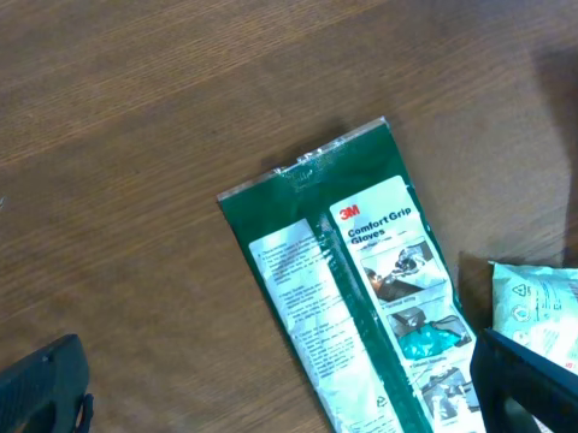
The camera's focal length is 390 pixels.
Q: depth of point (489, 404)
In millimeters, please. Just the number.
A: 88
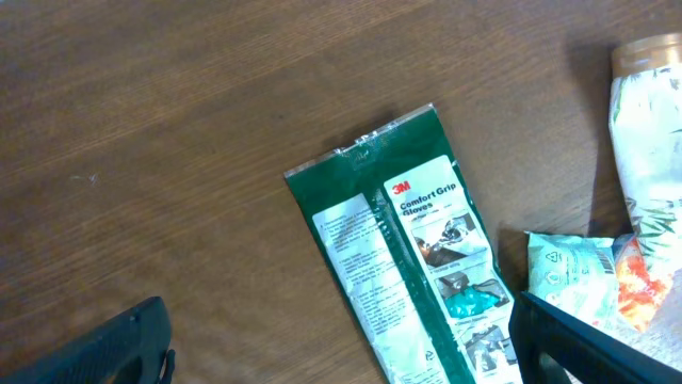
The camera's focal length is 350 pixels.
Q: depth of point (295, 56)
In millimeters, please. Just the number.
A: 317
